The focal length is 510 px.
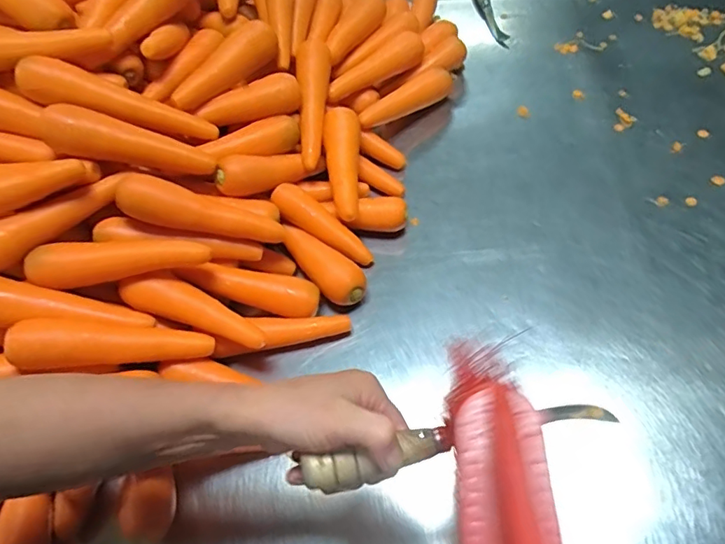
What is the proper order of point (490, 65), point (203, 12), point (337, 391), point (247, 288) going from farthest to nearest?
point (490, 65) → point (203, 12) → point (247, 288) → point (337, 391)

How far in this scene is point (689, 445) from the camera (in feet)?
1.573

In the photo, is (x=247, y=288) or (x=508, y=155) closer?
(x=247, y=288)

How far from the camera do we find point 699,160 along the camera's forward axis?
0.715 meters

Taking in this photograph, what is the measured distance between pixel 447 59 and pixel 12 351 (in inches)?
29.57

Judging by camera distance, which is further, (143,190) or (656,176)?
(656,176)

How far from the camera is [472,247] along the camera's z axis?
66.3 centimetres

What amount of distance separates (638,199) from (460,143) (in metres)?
0.261

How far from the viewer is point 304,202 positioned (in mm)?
653

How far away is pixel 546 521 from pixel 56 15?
83.5 centimetres

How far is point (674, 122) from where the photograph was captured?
0.769m

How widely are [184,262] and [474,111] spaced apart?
0.517 m

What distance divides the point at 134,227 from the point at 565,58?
761 millimetres

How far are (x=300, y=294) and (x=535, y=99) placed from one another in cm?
51.7

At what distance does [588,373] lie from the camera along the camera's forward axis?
53.5 cm

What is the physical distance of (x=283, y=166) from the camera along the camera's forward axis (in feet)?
2.221

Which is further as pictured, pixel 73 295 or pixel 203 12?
pixel 203 12

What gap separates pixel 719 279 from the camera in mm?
599

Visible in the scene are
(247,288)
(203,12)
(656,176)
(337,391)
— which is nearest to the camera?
(337,391)

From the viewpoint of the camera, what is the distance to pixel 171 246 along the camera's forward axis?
0.566 m

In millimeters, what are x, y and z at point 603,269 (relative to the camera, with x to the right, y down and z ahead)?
(292, -4, 611)

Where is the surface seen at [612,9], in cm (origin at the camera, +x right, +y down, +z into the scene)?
(49.4, -51.8, 99.0)

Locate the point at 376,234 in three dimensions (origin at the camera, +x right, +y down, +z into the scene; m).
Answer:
(0.020, -0.050, 0.677)
